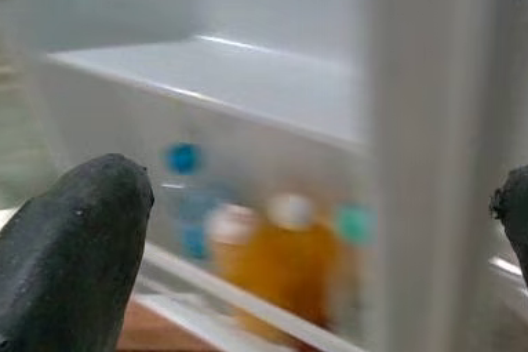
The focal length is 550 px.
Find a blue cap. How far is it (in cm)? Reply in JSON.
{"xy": [181, 156], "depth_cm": 50.4}
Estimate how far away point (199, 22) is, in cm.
43.2
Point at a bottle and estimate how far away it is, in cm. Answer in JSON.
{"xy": [189, 198], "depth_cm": 53.5}
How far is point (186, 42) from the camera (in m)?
0.443
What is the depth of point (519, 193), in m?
0.094
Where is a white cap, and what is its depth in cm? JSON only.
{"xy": [291, 211], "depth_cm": 47.7}
